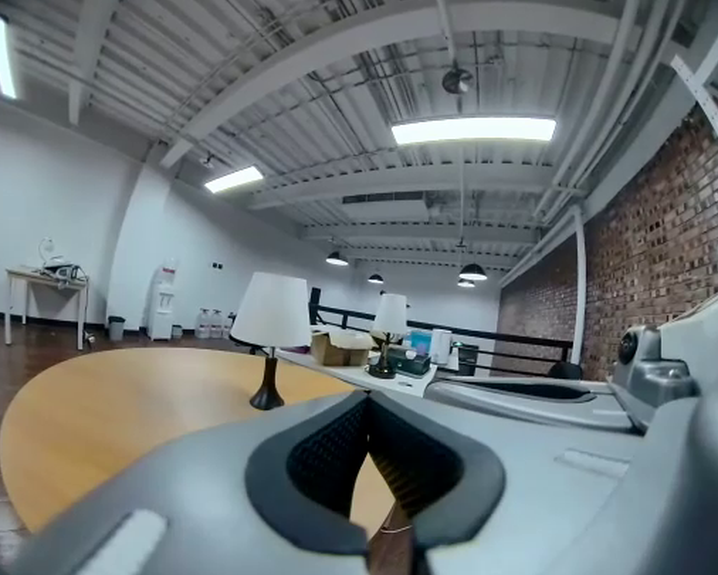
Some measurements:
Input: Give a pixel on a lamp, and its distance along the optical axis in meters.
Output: (268, 314), 0.5 m
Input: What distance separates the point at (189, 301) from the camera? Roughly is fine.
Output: I'd estimate 3.4 m.
